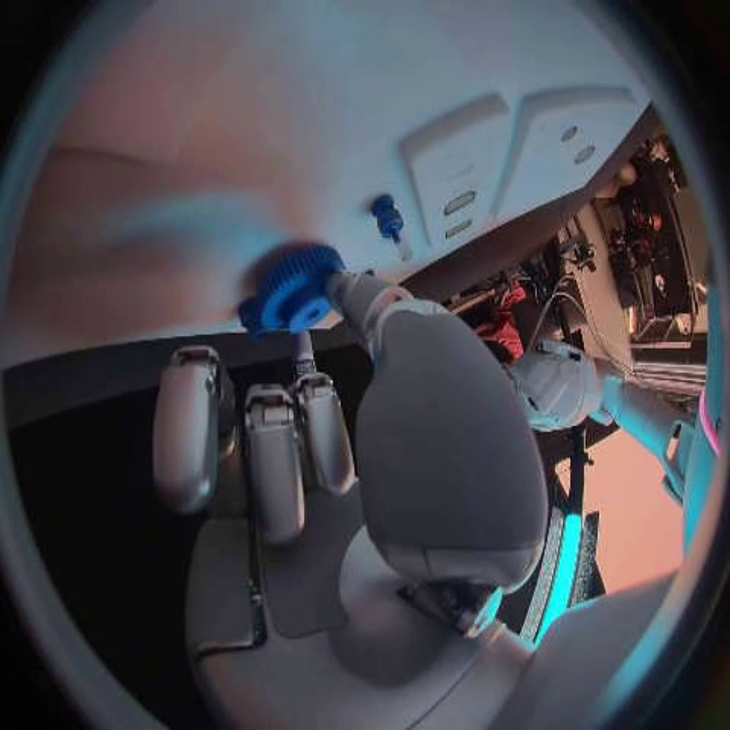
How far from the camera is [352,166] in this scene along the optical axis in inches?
2.76

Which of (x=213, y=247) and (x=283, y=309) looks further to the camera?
(x=283, y=309)

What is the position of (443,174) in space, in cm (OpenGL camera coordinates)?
(4.2, 7.6, -8.0)

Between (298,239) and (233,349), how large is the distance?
6.44 inches

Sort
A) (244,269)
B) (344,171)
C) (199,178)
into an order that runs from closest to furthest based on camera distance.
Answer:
(199,178) < (344,171) < (244,269)

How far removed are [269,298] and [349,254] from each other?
0.06 m

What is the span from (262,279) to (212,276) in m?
0.03

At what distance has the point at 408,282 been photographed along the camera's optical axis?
0.849 ft

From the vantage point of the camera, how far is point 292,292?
11.3 cm

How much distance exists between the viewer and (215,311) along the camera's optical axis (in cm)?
11.6

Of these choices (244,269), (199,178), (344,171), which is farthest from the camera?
(244,269)

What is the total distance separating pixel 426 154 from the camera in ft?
0.22

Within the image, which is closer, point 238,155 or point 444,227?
point 238,155

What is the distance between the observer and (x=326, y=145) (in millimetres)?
56

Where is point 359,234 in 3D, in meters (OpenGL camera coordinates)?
(0.000, 0.066, -0.120)

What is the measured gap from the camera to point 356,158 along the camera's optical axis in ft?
0.22

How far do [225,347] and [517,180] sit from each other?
0.29 meters

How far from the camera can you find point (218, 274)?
0.293 ft

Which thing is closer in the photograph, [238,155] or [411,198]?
[238,155]

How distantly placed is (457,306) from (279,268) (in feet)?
5.16

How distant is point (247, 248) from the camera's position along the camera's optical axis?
0.282ft

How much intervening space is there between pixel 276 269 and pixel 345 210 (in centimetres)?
4.7

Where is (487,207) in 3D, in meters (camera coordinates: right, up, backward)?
(0.101, 0.100, -0.125)
